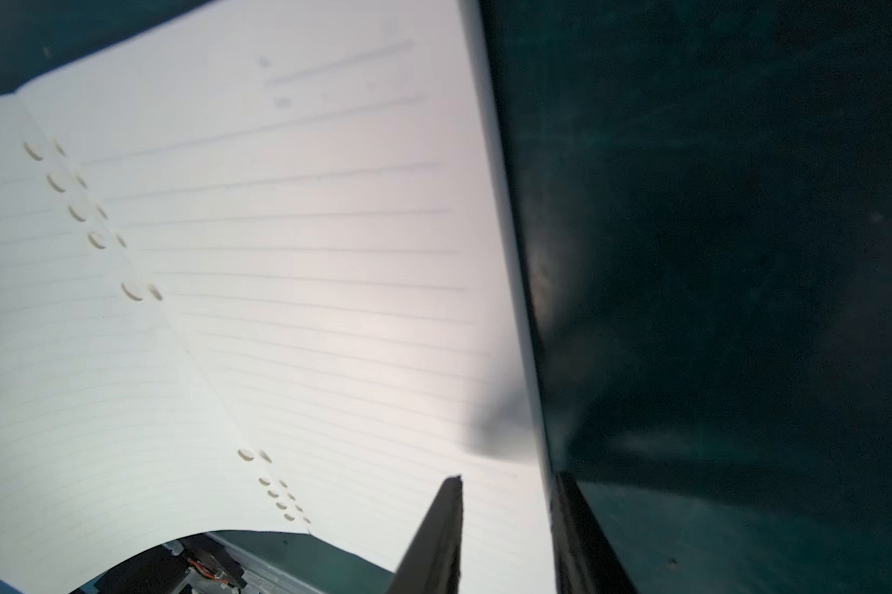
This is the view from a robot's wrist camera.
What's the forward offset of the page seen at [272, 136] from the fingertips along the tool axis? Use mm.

Roughly 20 millimetres

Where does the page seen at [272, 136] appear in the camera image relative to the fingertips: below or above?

Above

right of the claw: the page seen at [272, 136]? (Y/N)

N

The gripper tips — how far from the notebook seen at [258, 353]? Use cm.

Roughly 9.4 centimetres

